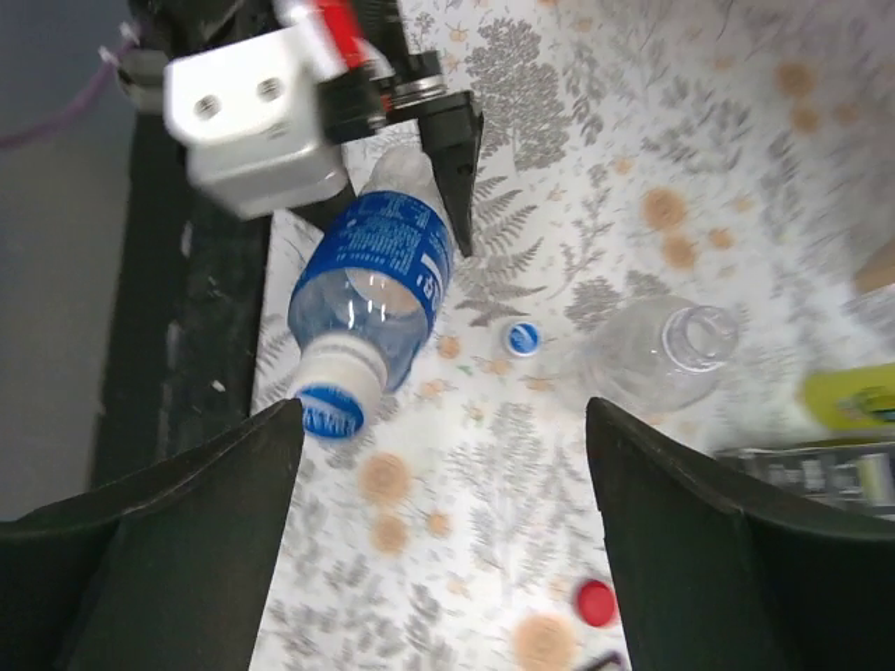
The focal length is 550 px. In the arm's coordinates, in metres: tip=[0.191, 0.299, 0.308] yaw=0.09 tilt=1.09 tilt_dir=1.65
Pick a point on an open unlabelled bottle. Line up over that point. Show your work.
Open unlabelled bottle: pixel (671, 343)
Going straight down, the gripper lands at: (442, 447)
Offset right in the picture ≈ 0.104 m
Offset up in the picture ≈ 0.040 m
Picture right, in the arm's axes = (cos(yaw), sin(yaw)) = (cos(0.09), sin(0.09)) = (0.996, 0.090)
Picture up, in the arm's axes = (-sin(yaw), cos(yaw)) = (-0.090, 0.996)
Move = offset right × picture right + offset up × picture up = 0.104 × (0.996, 0.090) + 0.040 × (-0.090, 0.996) = (0.100, 0.049) m
Target = tip + move = (0.191, 0.299) + (0.100, 0.049) = (0.291, 0.348) m
Length of the move = √(0.100² + 0.049²) = 0.111 m
Already lined up (within 0.02 m)? 0.111 ≥ 0.02, so no
